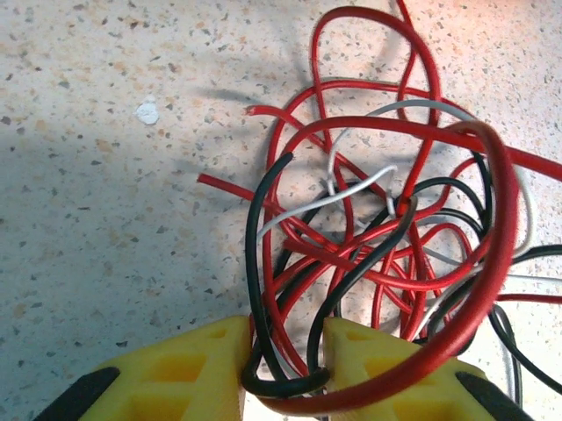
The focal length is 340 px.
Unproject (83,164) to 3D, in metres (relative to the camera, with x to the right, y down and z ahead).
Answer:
(-0.062, -0.014, 0.107)

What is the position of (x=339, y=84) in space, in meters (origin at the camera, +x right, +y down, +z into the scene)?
(0.026, -0.055, 0.150)

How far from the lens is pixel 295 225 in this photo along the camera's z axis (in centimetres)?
13.1

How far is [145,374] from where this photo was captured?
0.063m

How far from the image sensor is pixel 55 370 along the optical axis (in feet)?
0.321

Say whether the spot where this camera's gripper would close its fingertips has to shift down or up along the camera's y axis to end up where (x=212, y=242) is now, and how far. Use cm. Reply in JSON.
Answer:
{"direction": "up", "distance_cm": 2.3}

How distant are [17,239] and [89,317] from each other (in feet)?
0.100

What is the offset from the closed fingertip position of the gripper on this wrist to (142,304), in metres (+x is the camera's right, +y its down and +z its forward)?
(-0.046, -0.004, 0.016)

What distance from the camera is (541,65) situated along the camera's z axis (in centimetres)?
22.6

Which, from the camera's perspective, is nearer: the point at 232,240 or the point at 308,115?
the point at 232,240

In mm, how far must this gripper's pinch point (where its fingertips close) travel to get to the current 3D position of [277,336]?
27

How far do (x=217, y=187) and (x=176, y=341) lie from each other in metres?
0.060

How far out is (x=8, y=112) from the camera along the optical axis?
10.1cm

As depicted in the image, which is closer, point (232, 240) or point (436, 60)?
point (232, 240)

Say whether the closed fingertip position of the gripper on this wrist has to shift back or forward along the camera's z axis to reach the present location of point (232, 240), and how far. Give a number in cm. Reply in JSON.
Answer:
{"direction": "forward", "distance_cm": 3.1}

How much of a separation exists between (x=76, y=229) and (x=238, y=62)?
8.4cm

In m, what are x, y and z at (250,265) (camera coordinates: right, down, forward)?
(-0.010, 0.017, 0.108)

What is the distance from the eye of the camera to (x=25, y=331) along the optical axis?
0.096 meters

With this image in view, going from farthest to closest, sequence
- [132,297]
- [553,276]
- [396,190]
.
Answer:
[553,276] > [396,190] > [132,297]

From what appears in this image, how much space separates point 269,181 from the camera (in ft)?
0.360

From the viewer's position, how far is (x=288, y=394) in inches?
2.97

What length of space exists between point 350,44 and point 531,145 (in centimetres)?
13.9

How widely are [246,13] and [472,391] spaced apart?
14.5 cm

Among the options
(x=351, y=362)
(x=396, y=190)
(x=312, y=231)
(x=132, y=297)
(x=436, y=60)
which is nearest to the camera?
(x=351, y=362)

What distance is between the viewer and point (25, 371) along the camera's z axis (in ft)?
0.312

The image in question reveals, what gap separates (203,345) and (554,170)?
0.276 feet

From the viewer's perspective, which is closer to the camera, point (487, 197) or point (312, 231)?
point (312, 231)
